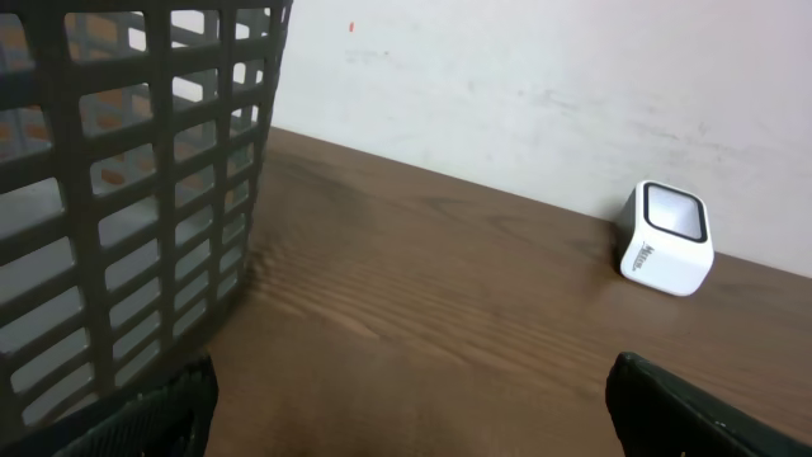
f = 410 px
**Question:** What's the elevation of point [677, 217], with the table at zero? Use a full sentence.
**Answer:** Relative to the table, the height of point [677, 217] is 74 millimeters.

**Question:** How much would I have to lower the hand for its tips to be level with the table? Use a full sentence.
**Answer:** To bring its tips level with the table, the hand must descend 169 millimeters.

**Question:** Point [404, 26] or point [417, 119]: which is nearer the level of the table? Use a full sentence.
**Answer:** Of point [404, 26] and point [417, 119], point [417, 119] is lower.

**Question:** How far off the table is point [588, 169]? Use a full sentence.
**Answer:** Measured up from the table, point [588, 169] is at 65 millimeters.

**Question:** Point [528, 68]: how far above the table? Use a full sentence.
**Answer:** Relative to the table, the height of point [528, 68] is 174 millimeters.

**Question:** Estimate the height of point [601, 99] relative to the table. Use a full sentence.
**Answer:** Point [601, 99] is 160 millimeters above the table.

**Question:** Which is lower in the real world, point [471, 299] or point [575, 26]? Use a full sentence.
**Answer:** Of point [471, 299] and point [575, 26], point [471, 299] is lower.

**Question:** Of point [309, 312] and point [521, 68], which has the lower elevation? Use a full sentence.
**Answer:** The one that's lower is point [309, 312].

